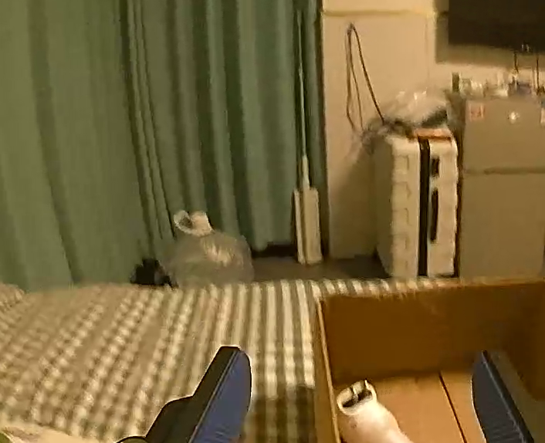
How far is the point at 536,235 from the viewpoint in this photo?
1.765 metres

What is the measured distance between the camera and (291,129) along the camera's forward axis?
2170mm

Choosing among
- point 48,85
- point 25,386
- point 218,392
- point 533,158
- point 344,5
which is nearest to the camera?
point 218,392

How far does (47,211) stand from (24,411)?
1.204m

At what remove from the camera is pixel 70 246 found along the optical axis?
5.239 ft

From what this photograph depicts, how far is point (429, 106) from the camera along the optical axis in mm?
1703

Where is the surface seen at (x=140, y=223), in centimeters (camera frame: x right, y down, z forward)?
(-65.3, 0.7, 229.6)

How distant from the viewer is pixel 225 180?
2271 mm

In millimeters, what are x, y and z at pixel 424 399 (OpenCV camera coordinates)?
(134, 162, 393)

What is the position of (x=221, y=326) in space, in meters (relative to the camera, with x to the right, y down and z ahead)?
(-0.057, 0.114, 0.514)

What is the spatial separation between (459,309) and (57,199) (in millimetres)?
1485

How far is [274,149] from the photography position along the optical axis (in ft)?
7.280

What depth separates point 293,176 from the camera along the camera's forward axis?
2237 mm

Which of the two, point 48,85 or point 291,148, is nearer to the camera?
point 48,85

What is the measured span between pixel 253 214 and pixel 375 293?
1941 mm

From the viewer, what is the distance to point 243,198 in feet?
7.535

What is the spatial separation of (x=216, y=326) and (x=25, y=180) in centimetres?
111.4

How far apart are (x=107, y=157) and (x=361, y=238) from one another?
1231mm

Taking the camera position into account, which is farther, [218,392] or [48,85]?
[48,85]

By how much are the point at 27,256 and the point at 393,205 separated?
1291 millimetres

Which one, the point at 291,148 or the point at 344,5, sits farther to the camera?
the point at 291,148

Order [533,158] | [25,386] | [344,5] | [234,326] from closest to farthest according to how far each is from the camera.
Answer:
1. [25,386]
2. [234,326]
3. [533,158]
4. [344,5]

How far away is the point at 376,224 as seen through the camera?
2.206m
